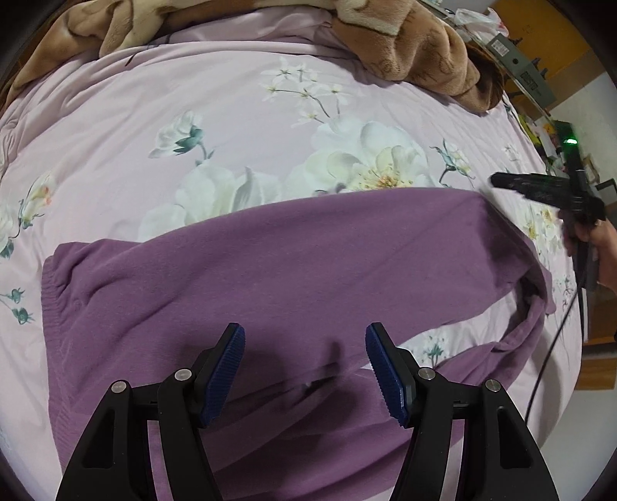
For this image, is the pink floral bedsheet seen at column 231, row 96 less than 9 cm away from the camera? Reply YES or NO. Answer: NO.
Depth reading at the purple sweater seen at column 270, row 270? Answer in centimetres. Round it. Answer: Somewhere near 19 cm.
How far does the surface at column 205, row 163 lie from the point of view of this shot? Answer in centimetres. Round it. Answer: About 20 cm from the camera.
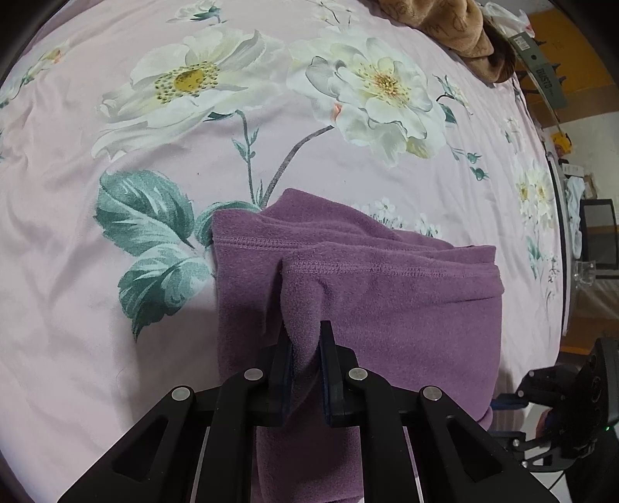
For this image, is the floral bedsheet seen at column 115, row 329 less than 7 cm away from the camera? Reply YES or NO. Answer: NO.
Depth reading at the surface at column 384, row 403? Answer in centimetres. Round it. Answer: Somewhere near 6 cm.
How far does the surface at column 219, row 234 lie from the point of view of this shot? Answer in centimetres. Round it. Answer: About 11 cm from the camera.
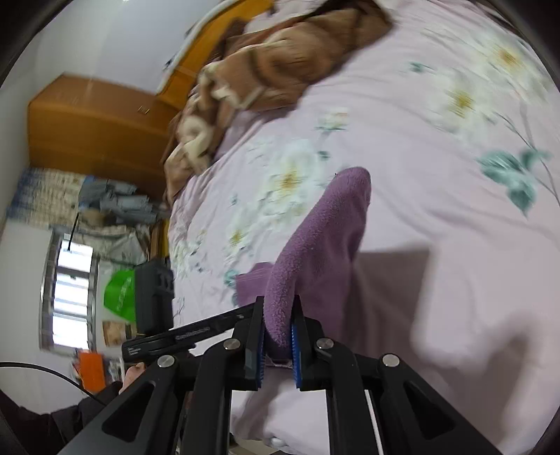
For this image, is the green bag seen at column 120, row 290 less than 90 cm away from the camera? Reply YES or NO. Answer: NO.
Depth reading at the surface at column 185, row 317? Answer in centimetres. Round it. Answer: Somewhere near 72 cm.
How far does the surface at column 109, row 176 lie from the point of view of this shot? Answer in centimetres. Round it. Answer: About 135 cm from the camera.
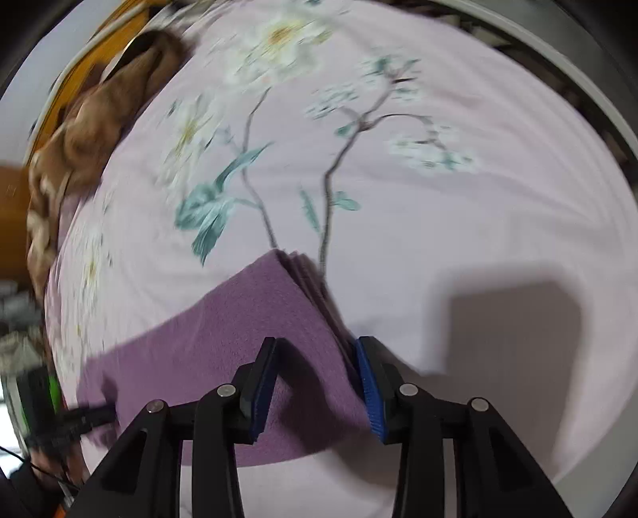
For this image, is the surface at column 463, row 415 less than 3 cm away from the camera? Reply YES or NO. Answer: NO.
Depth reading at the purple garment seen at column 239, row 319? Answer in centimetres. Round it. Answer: Somewhere near 14 cm.
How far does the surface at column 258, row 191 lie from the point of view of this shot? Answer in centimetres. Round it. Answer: About 18 cm from the camera.
